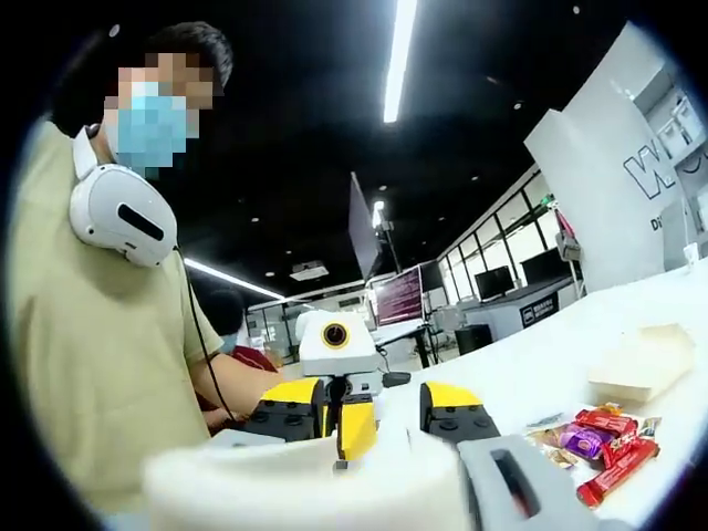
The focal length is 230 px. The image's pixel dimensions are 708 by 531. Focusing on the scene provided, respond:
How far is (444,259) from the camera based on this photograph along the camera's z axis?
540.9 centimetres

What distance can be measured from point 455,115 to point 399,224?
8.105 ft

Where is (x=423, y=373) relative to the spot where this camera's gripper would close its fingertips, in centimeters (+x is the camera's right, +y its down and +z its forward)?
(15.7, 23.4, 52.0)

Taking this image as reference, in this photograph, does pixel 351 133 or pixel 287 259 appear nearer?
pixel 351 133

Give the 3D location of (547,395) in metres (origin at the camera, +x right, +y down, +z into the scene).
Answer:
(0.281, 0.185, 0.248)

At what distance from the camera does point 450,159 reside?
8.775 ft

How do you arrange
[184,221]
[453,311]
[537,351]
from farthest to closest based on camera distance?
1. [453,311]
2. [184,221]
3. [537,351]

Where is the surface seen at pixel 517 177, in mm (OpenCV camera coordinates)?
(2596, -1729, 3166)

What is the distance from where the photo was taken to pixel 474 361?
606 mm

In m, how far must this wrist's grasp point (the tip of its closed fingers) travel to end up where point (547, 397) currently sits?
0.317

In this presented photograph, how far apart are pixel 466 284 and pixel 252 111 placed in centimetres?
499.4

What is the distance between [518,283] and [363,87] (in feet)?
12.925

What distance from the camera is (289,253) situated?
14.148ft

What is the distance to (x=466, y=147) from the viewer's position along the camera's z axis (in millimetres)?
2441

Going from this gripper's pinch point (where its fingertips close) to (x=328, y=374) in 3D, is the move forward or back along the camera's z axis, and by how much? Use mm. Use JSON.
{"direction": "forward", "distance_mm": 83}

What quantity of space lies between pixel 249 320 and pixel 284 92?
5127mm

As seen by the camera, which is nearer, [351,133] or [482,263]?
[351,133]

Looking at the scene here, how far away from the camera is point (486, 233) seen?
14.719 feet

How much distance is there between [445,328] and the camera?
447.5cm

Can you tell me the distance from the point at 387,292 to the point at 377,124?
5.848ft

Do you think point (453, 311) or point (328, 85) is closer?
point (328, 85)

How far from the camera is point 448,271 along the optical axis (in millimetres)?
5323

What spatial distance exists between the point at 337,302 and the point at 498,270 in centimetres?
323.1

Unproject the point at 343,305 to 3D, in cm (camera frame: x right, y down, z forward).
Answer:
(-49.7, 60.0, 485.0)

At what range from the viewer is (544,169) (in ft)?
6.575

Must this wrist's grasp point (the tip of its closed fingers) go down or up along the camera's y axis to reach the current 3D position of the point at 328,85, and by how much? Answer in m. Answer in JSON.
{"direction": "up", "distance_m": 1.615}

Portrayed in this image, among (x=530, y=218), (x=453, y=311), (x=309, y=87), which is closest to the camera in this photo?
(x=309, y=87)
